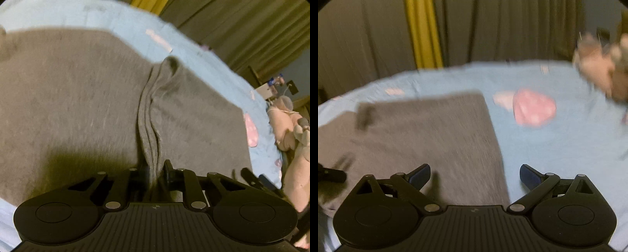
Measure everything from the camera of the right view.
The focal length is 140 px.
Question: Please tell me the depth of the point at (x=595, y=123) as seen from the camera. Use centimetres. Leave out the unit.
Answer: 20.9

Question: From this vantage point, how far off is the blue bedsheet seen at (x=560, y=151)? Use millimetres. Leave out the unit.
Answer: 181

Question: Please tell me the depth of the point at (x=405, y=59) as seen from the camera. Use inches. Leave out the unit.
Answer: 38.4

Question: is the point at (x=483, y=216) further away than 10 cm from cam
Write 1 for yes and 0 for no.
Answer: 0

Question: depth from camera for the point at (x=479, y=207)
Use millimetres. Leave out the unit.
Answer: 57

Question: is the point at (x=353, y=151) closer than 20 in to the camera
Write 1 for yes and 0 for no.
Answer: 1

